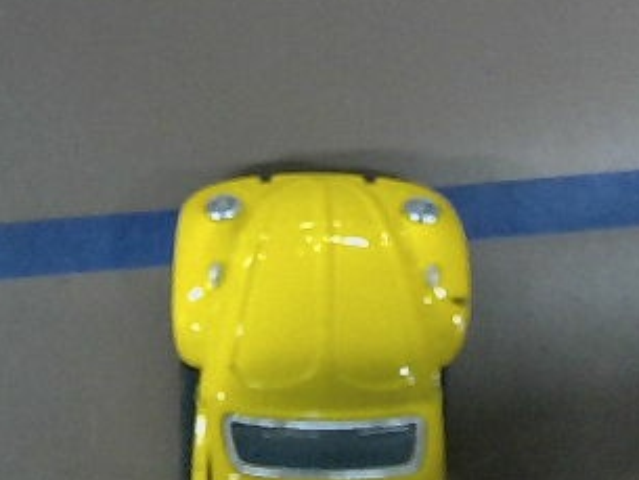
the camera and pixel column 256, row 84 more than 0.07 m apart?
yes

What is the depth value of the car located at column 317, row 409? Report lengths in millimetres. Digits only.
146

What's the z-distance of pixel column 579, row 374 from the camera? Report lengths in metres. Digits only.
0.183

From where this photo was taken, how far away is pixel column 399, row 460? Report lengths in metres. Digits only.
0.145

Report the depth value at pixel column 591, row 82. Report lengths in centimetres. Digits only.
17.5

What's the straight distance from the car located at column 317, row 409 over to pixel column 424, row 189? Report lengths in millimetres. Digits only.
40

